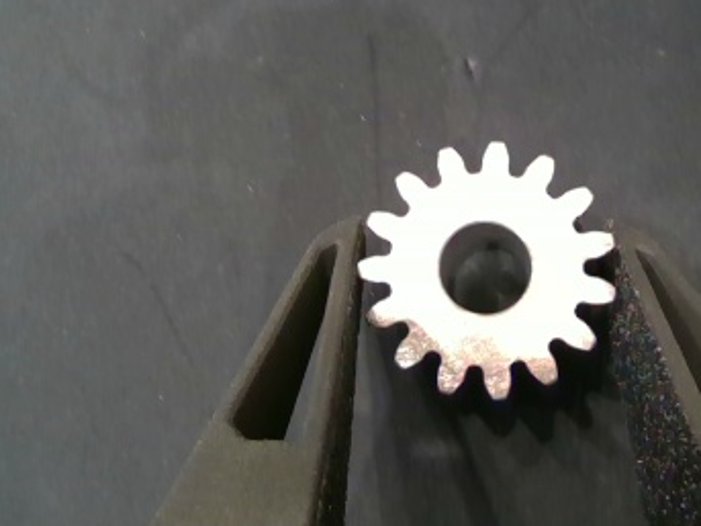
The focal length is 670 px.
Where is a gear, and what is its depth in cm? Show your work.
Position in the image: (481, 267)
Edges: (482, 159), (492, 396)
Size in the image = √((492 - 482)² + (396 - 159)²) = 237 px
Physical size ≈ 4.1 cm
Distance = focal length × physical size / size in the image = 670 × 4.1 / 237 = 11.6 cm
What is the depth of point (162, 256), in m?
0.14
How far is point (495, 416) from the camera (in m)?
0.13
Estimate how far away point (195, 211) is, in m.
0.14
